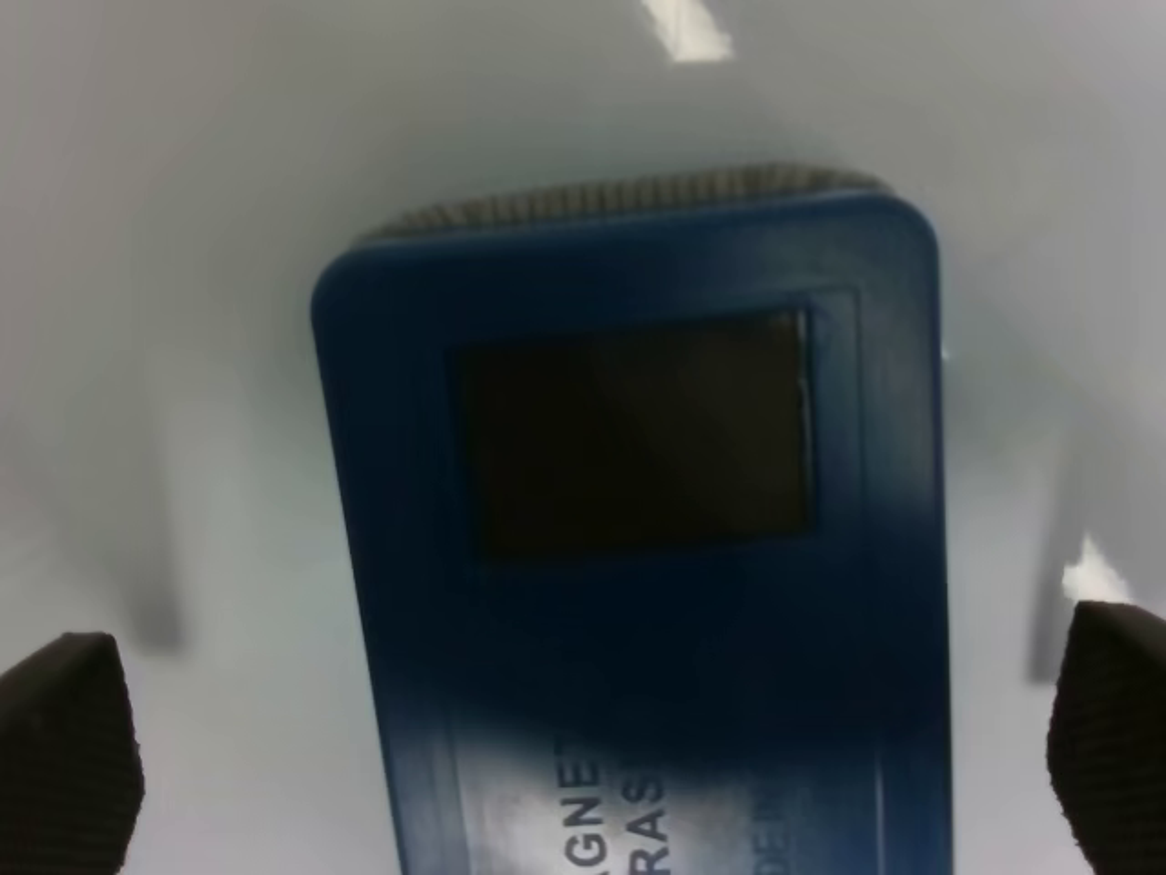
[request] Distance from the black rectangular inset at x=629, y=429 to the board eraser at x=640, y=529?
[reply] The real-world distance between the board eraser and the black rectangular inset is approximately 0.9 centimetres.
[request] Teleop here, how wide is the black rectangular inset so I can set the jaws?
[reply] The estimated width of the black rectangular inset is 2.0 centimetres.
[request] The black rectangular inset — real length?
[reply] The true length of the black rectangular inset, not its pixel size, is 3.0 centimetres.
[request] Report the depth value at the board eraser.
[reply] In camera coordinates, the board eraser has a depth of 9.7 centimetres.
